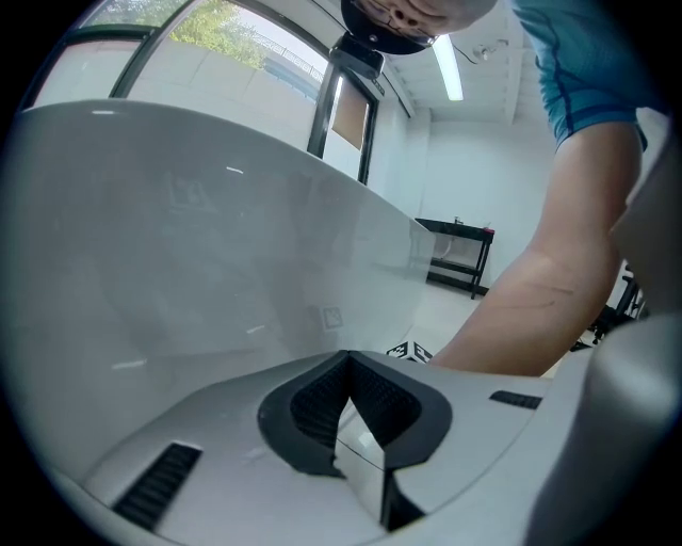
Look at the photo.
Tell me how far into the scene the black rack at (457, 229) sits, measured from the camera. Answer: ~163.3 cm.
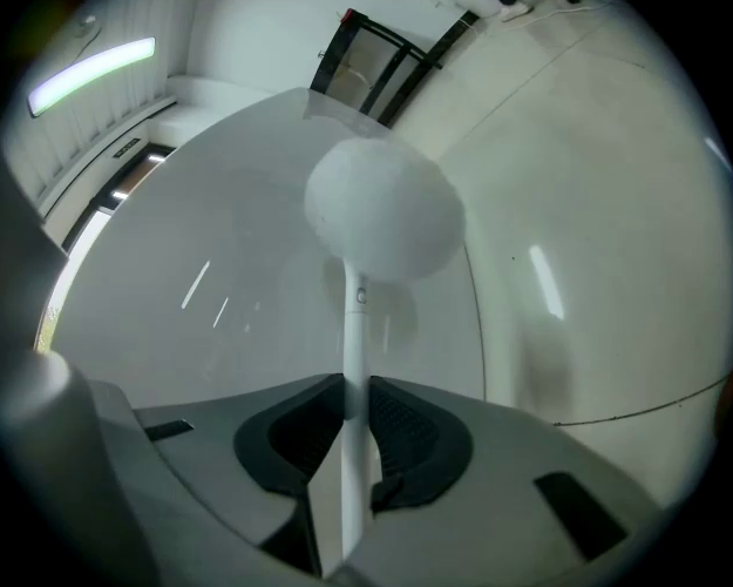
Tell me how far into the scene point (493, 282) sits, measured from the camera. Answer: ~30.2 cm.
